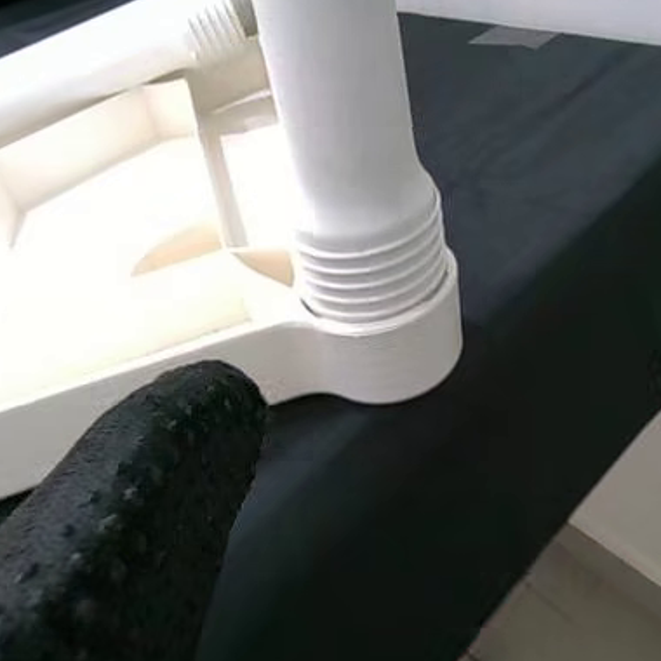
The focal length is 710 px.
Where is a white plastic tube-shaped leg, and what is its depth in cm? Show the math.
Position in the image: (373, 256)
Opposite edges: (280, 118), (407, 96)
Size in the image = √((407 − 280)² + (118 − 96)²) = 129 px
Actual size ≈ 3.8 cm
Distance from the camera = focal length × actual size / size in the image = 710 × 3.8 / 129 = 20.9 cm
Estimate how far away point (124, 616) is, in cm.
6.4
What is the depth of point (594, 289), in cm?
32.0
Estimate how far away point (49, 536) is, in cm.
6.1
